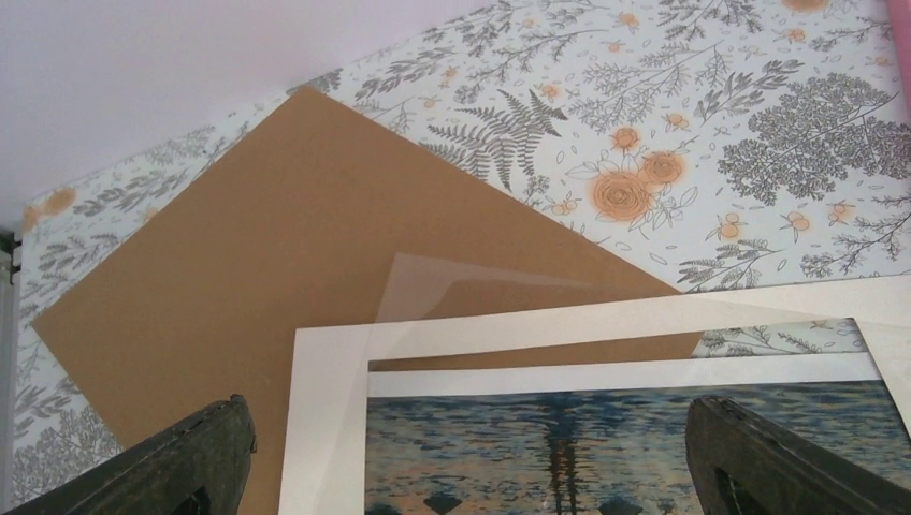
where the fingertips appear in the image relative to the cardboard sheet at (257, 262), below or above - Below.
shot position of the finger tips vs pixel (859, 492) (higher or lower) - Higher.
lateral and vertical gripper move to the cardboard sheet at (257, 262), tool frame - Left by 161 millimeters, then down by 85 millimeters.
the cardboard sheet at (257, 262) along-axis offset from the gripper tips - 251 millimeters.
